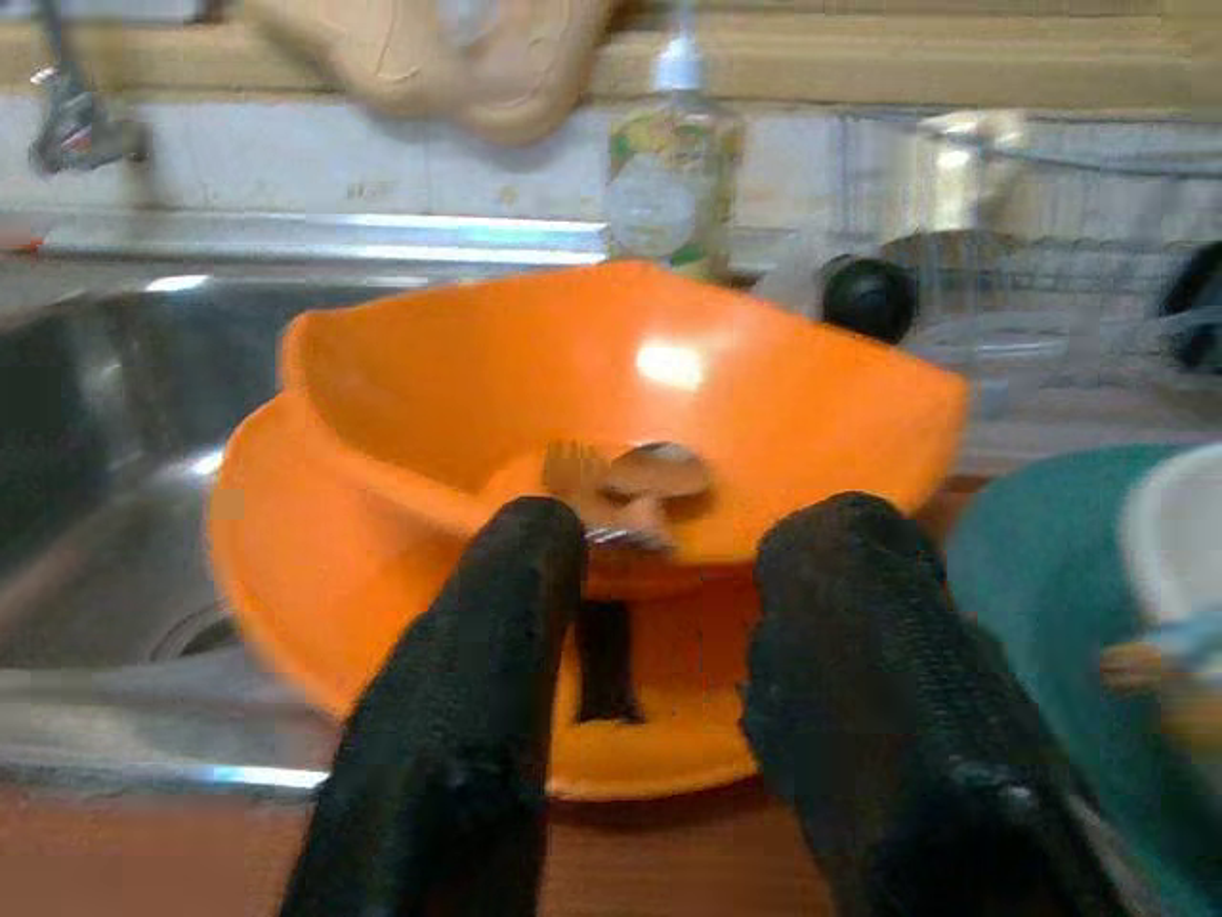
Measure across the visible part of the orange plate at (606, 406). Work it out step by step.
Actual span: about 18.7 cm
Opposite edges: (283, 366), (955, 450)
Apparent span = sqrt((955 - 283)^2 + (450 - 366)^2) = 677 px
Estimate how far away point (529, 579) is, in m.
0.081
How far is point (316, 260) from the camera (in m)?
0.574
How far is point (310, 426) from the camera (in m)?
0.189
